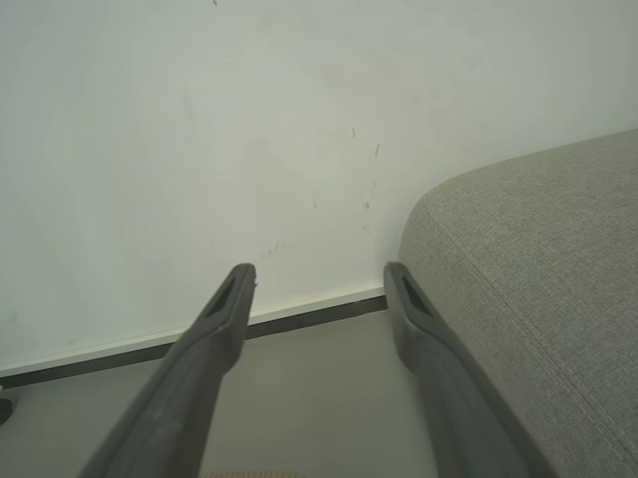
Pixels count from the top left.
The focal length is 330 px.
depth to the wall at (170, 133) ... 504 millimeters.
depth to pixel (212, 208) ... 562 millimeters.
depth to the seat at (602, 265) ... 210 millimeters.
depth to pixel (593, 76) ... 481 millimeters.
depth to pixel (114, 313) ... 659 millimeters.
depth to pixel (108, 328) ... 676 millimeters.
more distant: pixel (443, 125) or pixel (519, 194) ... Pixel (443, 125).
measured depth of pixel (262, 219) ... 577 millimeters.
